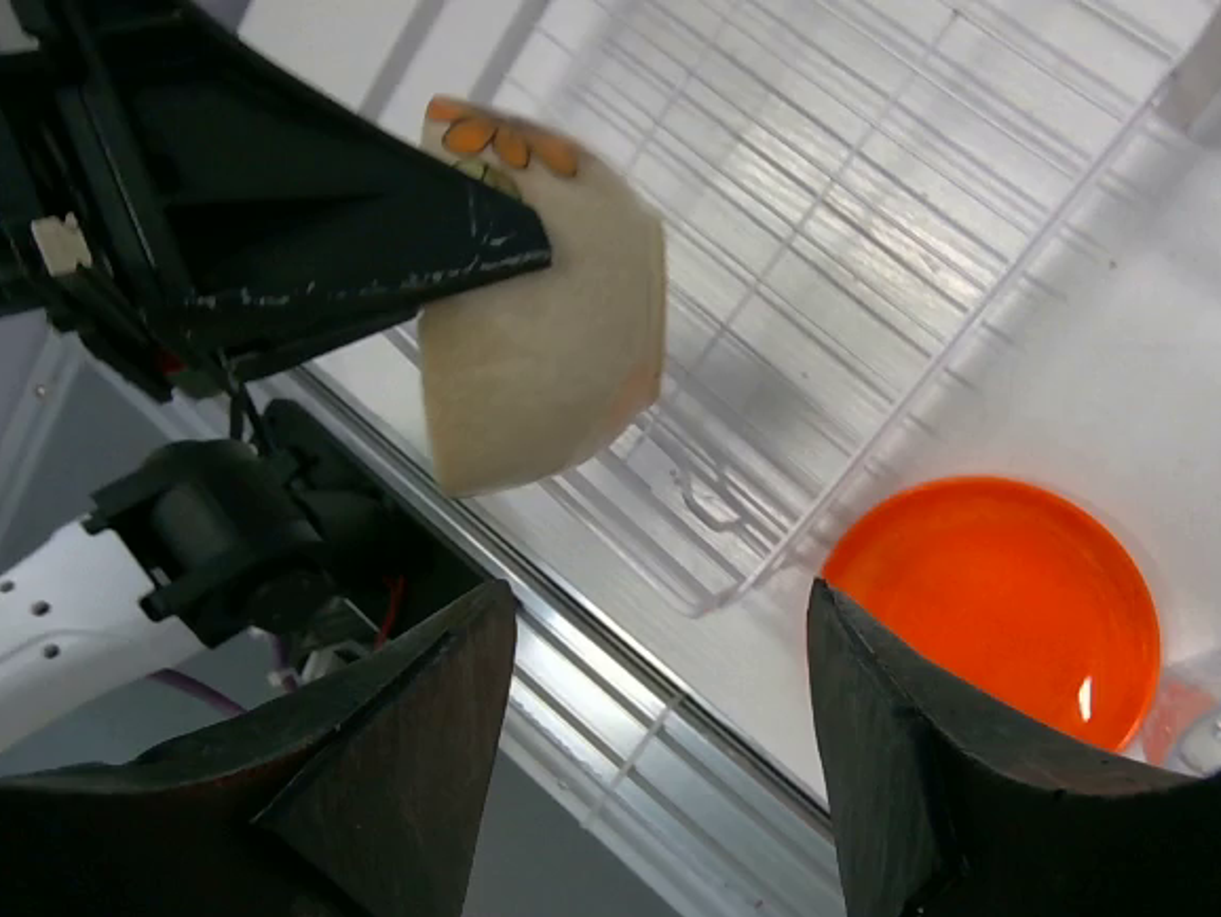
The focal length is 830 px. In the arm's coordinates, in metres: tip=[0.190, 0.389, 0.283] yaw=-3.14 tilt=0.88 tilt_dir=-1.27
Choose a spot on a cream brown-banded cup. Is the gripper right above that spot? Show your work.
Cream brown-banded cup: at (539, 360)
Going straight down, the gripper lands at: (863, 519)
Gap right in the picture ≈ -0.052 m
Gap up in the picture ≈ 0.051 m
Picture right, in the arm's axes = (cos(yaw), sin(yaw)) = (cos(-3.14), sin(-3.14)) = (-1.000, -0.002)
Picture up, in the arm's axes = (-sin(yaw), cos(yaw)) = (0.002, -1.000)
Move = gap right × picture right + gap up × picture up = -0.052 × (-1.000, -0.002) + 0.051 × (0.002, -1.000) = (0.052, -0.051) m
Goal = tip + move = (0.190, 0.389) + (0.052, -0.051) = (0.242, 0.338) m
Distance to move = √(0.052² + (-0.051)²) = 0.073 m
Lined up (within 0.02 m)? 0.073 ≥ 0.02, so no
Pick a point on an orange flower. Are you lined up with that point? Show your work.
Orange flower: at (516, 138)
Going straight down, the gripper lands at: (863, 519)
Gap right in the picture ≈ -0.061 m
Gap up in the picture ≈ 0.110 m
Picture right, in the arm's axes = (cos(yaw), sin(yaw)) = (cos(-3.14), sin(-3.14)) = (-1.000, -0.002)
Picture up, in the arm's axes = (-sin(yaw), cos(yaw)) = (0.002, -1.000)
Move = gap right × picture right + gap up × picture up = -0.061 × (-1.000, -0.002) + 0.110 × (0.002, -1.000) = (0.061, -0.110) m
Goal = tip + move = (0.190, 0.389) + (0.061, -0.110) = (0.251, 0.279) m
Distance to move = √(0.061² + (-0.110)²) = 0.126 m
Lined up (within 0.02 m)? 0.126 ≥ 0.02, so no
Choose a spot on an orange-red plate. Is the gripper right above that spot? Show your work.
Orange-red plate: at (991, 575)
Going straight down, the gripper lands at: (863, 519)
Gap right in the picture ≈ 0.057 m
Gap up in the picture ≈ -0.025 m
Picture right, in the arm's axes = (cos(yaw), sin(yaw)) = (cos(-3.14), sin(-3.14)) = (-1.000, -0.002)
Picture up, in the arm's axes = (-sin(yaw), cos(yaw)) = (0.002, -1.000)
Move = gap right × picture right + gap up × picture up = 0.057 × (-1.000, -0.002) + (-0.025) × (0.002, -1.000) = (-0.057, 0.025) m
Goal = tip + move = (0.190, 0.389) + (-0.057, 0.025) = (0.133, 0.414) m
Distance to move = √((-0.057)² + 0.025²) = 0.062 m
Lined up (within 0.02 m)? 0.062 ≥ 0.02, so no
